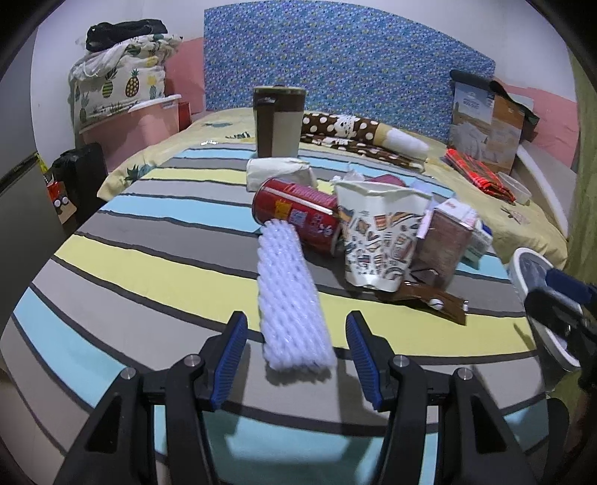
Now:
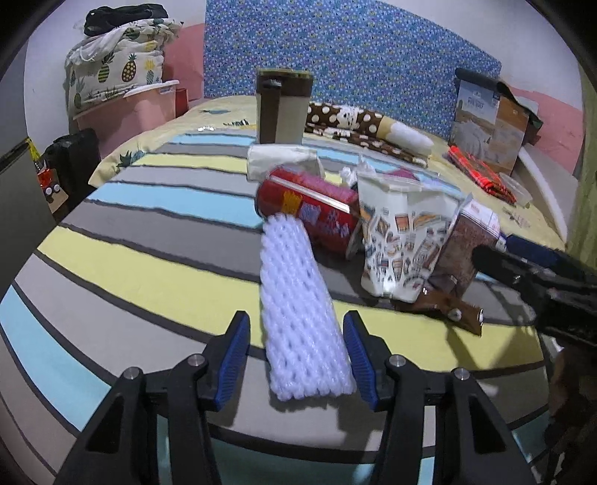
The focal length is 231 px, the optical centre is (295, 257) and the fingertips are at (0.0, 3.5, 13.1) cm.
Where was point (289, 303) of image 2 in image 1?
[280, 290]
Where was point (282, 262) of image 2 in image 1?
[276, 257]
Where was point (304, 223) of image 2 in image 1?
[295, 226]
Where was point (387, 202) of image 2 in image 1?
[366, 204]
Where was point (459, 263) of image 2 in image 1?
[437, 256]
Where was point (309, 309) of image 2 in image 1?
[298, 296]
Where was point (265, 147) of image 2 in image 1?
[261, 161]
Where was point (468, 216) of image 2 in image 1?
[441, 212]
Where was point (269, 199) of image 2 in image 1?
[264, 207]
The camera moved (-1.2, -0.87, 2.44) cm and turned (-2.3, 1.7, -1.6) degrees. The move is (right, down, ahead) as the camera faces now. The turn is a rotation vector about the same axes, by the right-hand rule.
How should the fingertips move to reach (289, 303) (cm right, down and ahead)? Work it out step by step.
Match in image 1: (280, 290)
Lens distortion: small
Corrected for the turn = (280, 290) rotated by (2.3, -1.7, 1.6) degrees = (272, 280)
Disparity in y = 280 - 303 = -23 px
Pixels from centre = 280 - 257 = 23 px
Depth = (focal length × move down - pixels from centre × move ahead) / disparity = (231 × (-0.87) - 23 × 2.44) / (-23) = (-200.97 - 56.12) / (-23) = -257.09 / (-23) = 11.2 cm
Right of the camera = (x - centre x) × depth / focal length = (289 - 295) × 11.2 / 231 = -0.3 cm
Down from the camera = (y - centre y) × depth / focal length = (303 - 257) × 11.2 / 231 = 2.2 cm
Offset = (right, down, depth) - fingertips = (-0.3, 2.2, 11.2) - (0.0, 3.5, 13.1) = (-0.3, -1.3, -1.9) cm
Is that point where the fingertips would close? maybe
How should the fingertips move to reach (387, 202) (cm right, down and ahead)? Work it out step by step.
Match in image 1: (366, 204)
Lens distortion: too large to triangulate
Depth ≈ 13.8 cm
Right of the camera ≈ 6.0 cm
Down from the camera ≈ -3.6 cm
Offset = (right, down, depth) - fingertips = (6.0, -3.6, 13.8) - (0.0, 3.5, 13.1) = (6.0, -7.1, 0.7) cm
Is that point where the fingertips would close? no
